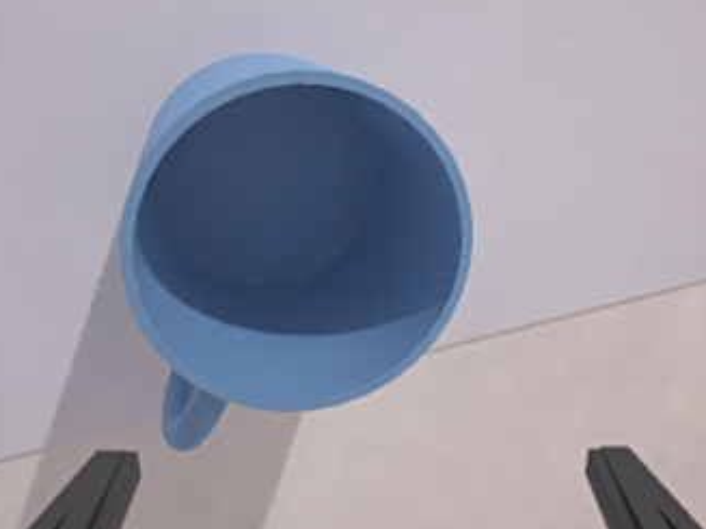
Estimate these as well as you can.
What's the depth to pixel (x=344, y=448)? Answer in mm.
320
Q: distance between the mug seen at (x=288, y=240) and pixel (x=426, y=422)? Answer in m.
0.107
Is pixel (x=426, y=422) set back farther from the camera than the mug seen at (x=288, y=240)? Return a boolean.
True
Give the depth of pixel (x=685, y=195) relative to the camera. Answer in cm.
31.4
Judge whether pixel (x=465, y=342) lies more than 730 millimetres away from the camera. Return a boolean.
False
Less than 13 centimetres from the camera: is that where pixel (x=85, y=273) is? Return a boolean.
False
